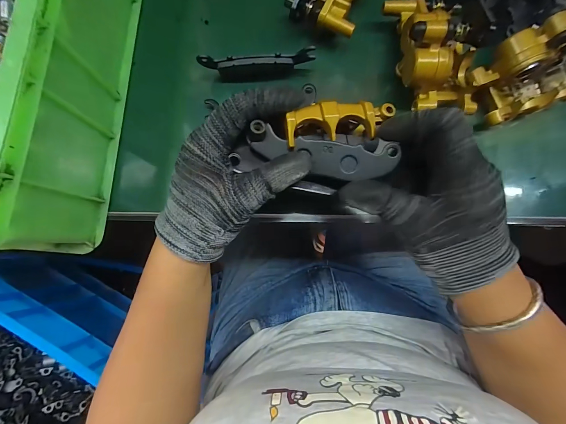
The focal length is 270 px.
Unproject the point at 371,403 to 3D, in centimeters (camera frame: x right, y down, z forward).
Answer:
(5.3, 11.5, 16.4)

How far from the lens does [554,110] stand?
0.852 feet

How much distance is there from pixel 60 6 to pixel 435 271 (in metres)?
0.318

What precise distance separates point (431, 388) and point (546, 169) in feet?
0.765

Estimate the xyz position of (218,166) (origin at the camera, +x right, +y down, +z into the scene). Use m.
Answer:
(-0.046, -0.032, 0.194)

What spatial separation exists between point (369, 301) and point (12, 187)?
326mm

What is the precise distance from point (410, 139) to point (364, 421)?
0.177 m

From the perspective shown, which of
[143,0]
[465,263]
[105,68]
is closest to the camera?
[465,263]

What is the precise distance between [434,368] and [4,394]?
27.41 inches

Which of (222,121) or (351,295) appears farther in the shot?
(351,295)

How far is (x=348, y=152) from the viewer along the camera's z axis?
7.95 inches

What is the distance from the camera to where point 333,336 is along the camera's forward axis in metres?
0.278

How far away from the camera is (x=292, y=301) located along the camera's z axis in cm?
32.0

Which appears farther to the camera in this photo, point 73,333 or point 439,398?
point 73,333

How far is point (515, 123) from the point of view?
10.41 inches

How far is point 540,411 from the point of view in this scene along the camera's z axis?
0.714 feet

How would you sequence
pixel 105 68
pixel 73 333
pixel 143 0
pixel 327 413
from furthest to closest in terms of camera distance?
pixel 73 333
pixel 143 0
pixel 105 68
pixel 327 413

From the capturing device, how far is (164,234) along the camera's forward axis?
201 mm

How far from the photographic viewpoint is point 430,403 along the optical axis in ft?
0.537

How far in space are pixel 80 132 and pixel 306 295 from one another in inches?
10.76

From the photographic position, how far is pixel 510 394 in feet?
0.745

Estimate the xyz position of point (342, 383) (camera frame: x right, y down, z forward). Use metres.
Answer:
(0.041, 0.118, 0.188)

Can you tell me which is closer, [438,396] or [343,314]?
[438,396]
